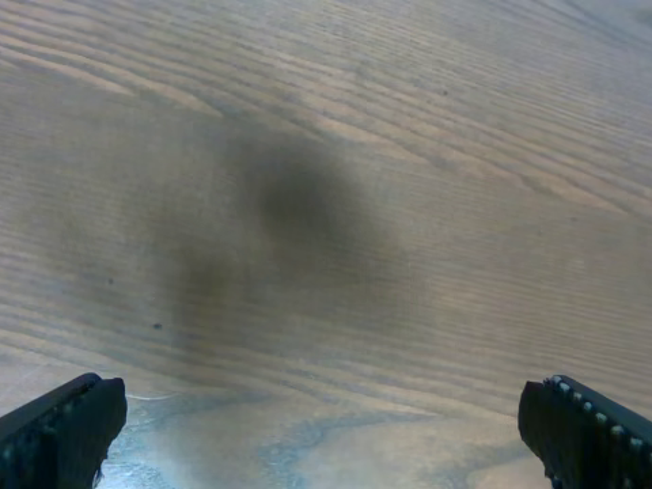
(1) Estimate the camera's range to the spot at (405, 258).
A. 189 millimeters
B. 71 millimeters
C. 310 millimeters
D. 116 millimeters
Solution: C.
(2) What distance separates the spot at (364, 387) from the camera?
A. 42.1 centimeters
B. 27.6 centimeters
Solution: B.
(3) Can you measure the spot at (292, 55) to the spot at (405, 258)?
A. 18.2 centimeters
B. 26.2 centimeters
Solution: A.
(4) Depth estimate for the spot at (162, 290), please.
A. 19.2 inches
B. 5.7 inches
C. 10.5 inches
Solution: C.
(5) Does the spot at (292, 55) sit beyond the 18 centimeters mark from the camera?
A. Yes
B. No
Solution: A.
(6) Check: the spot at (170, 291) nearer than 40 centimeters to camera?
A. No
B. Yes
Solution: B.
